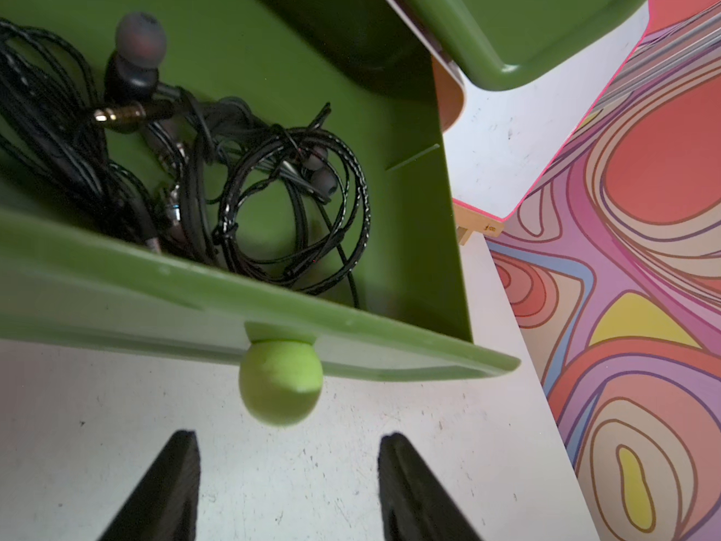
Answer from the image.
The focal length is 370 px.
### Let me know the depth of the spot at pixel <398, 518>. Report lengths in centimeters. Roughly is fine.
8 cm

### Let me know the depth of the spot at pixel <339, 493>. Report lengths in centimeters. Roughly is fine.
23 cm

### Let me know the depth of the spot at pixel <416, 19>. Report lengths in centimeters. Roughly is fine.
15 cm

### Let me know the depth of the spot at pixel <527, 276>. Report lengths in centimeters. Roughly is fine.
70 cm

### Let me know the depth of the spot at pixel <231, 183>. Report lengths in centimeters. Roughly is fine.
12 cm

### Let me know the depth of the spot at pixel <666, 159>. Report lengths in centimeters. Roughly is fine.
61 cm

